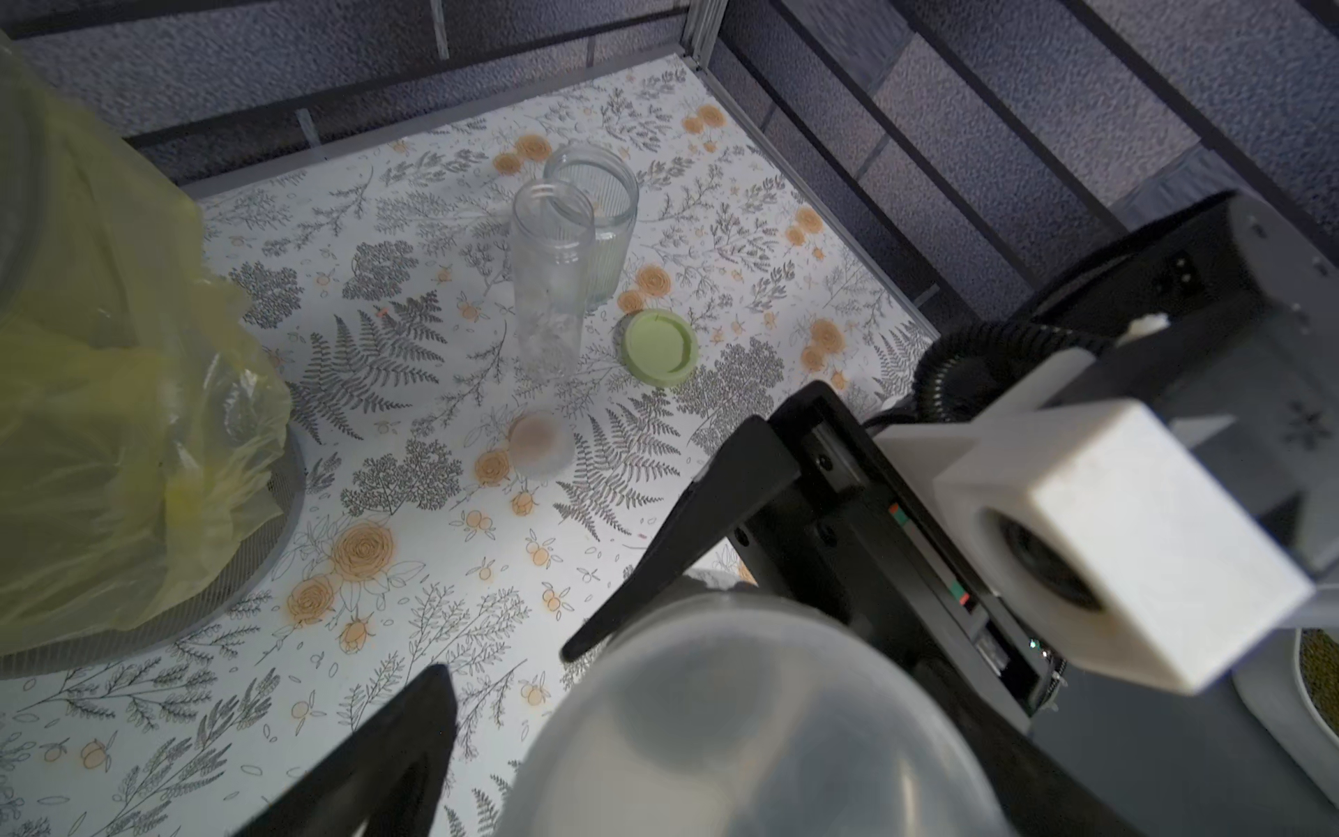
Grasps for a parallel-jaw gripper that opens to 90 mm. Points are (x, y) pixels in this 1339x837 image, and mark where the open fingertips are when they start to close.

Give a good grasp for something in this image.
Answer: [[494, 237], [608, 259]]

